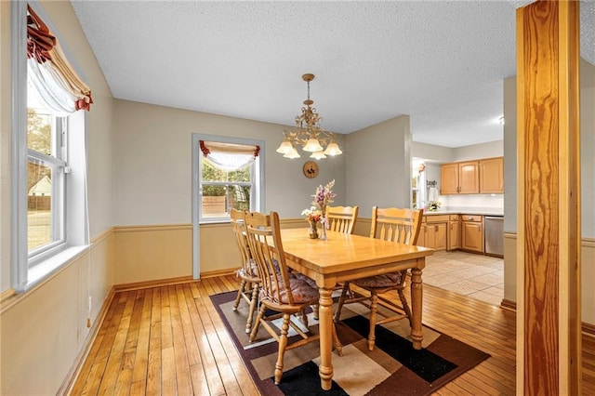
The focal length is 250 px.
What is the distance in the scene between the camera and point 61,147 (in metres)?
1.79

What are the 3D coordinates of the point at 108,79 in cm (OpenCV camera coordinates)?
(-200, -125, 262)

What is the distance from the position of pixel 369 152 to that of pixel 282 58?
8.55ft

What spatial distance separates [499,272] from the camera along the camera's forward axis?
3.78m

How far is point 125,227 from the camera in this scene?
3.15m

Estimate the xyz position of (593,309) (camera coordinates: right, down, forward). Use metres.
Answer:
(2.51, 0.94, 2.11)

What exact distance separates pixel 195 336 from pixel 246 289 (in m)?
0.87

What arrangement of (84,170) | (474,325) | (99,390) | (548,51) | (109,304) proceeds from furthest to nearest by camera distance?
(109,304)
(474,325)
(84,170)
(99,390)
(548,51)

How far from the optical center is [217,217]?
3.85 metres

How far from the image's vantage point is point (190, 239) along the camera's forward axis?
3.52 metres

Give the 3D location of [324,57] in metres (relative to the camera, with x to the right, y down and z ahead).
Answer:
(0.25, -1.26, 2.22)

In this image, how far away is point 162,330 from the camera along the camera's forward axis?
7.14 feet

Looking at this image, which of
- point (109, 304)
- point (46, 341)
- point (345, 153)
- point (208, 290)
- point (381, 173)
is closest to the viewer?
point (46, 341)

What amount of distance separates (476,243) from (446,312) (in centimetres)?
340

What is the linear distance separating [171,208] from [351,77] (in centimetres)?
283

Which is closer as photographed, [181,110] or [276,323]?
[276,323]

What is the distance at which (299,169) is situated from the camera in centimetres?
441

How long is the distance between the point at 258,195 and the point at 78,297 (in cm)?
258

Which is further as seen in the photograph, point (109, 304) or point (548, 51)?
point (109, 304)

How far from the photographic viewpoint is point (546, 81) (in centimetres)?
101

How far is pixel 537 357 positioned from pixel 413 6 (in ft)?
6.70

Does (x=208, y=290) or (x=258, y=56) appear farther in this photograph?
(x=208, y=290)

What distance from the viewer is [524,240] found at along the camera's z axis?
1.07 metres
